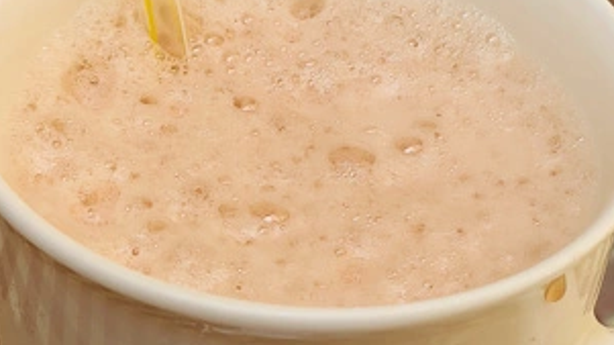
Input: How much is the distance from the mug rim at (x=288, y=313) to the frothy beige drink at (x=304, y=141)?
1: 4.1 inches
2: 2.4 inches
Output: 2: 2.4 inches
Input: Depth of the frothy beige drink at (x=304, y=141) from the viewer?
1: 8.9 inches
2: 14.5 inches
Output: 2: 14.5 inches
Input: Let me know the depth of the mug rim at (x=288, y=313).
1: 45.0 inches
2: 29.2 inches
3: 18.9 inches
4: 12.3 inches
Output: 4: 12.3 inches
